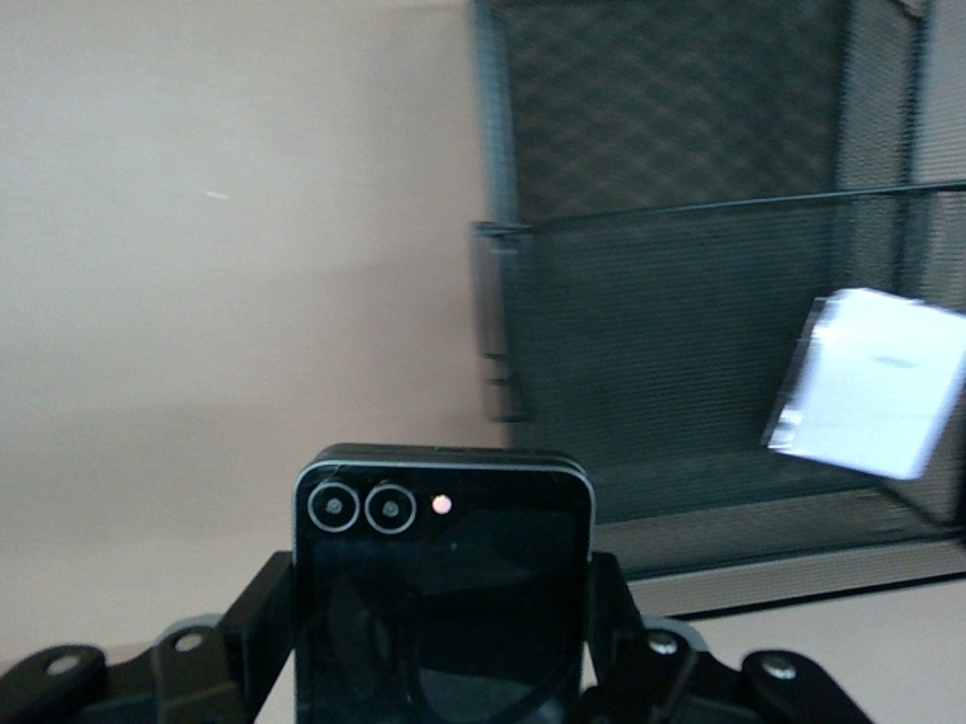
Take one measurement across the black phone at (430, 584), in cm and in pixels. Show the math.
True size ~ 7.0 cm
Endpoints: (295, 584), (584, 584)
Apparent size = 584 - 295 = 289 px
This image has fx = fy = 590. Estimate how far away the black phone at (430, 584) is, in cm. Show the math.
Depth = focal length * true size / apparent size = 590 * 7.0 / 289 = 14.3 cm
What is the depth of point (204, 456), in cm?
40.4
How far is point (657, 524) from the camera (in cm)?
36.9
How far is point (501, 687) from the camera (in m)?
0.144
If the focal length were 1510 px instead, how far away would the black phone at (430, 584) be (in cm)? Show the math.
Depth = focal length * true size / apparent size = 1510 * 7.0 / 289 = 36.6 cm
